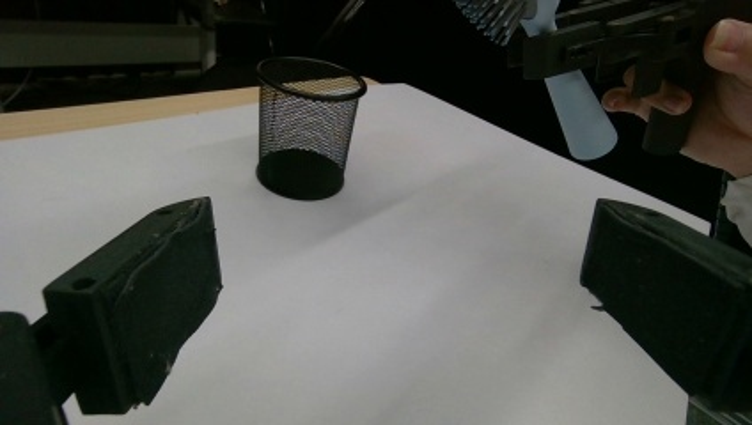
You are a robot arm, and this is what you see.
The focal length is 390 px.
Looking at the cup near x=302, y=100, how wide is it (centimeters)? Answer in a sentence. From the image, the width of the cup near x=302, y=100 is estimated at 7.5 cm.
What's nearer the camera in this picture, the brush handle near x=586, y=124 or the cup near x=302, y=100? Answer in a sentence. Checking the brush handle near x=586, y=124 against the cup near x=302, y=100, the one with less depth is the brush handle.
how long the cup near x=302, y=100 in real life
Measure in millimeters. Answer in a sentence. Physically, the cup near x=302, y=100 is about 127 mm in length.
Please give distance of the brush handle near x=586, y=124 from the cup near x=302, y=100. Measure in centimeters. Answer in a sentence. The distance from the brush handle near x=586, y=124 to the cup near x=302, y=100 is 19.4 cm.
